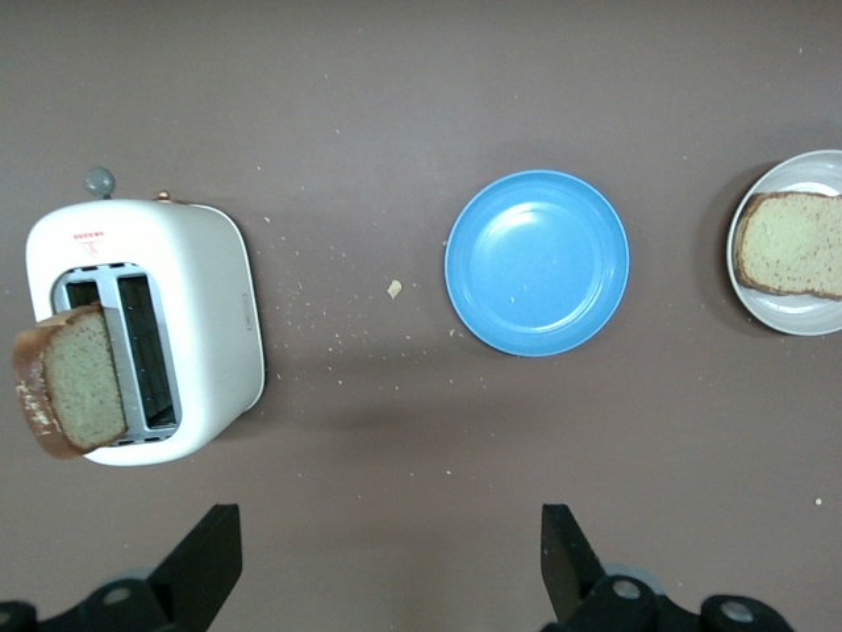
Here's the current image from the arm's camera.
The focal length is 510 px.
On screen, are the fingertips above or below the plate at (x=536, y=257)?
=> Below.
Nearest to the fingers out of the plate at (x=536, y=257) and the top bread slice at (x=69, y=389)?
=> The top bread slice.
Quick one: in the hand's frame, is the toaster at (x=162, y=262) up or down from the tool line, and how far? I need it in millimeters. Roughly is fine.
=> Up 88 mm.
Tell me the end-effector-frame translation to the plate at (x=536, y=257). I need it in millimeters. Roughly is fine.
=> Right 130 mm / up 97 mm / forward 403 mm.
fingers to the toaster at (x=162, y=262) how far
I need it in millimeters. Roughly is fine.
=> 328 mm.
